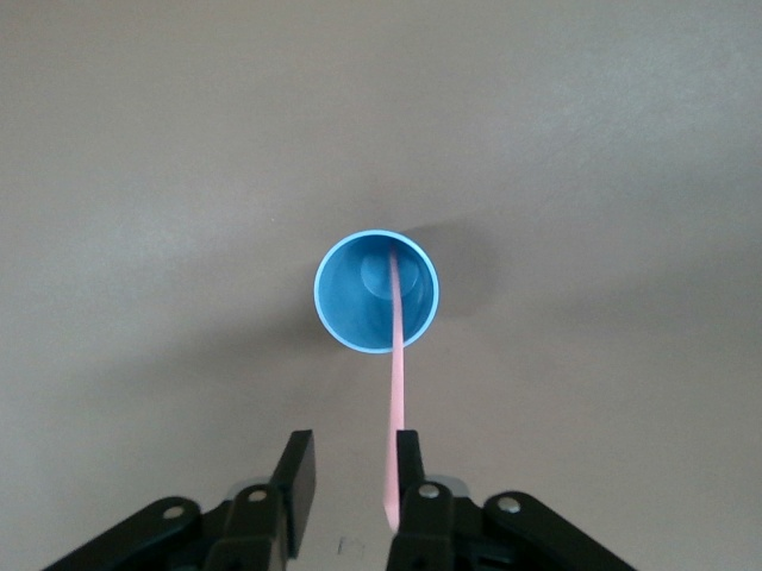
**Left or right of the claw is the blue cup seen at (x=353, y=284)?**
left

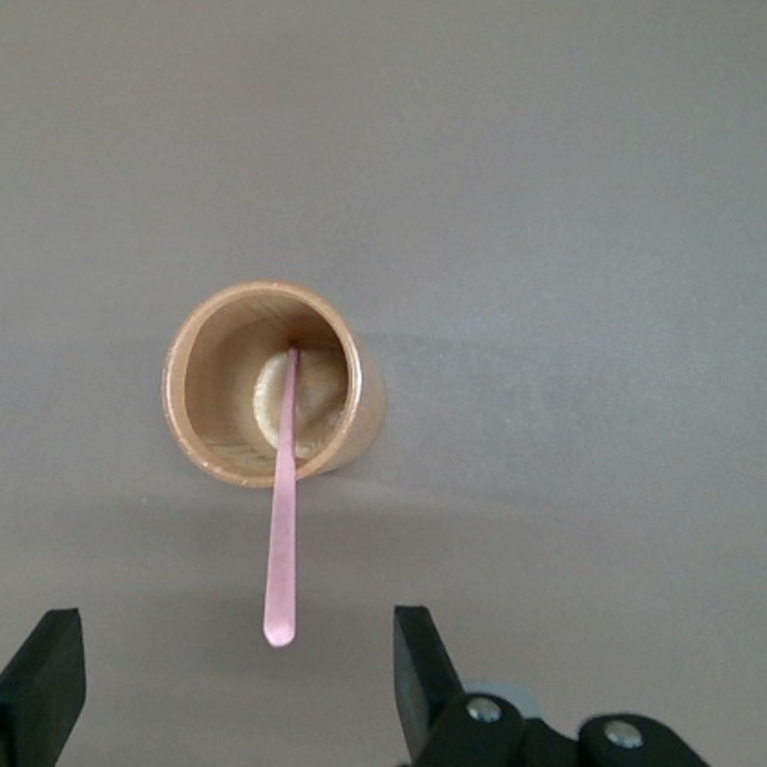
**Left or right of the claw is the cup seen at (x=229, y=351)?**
left

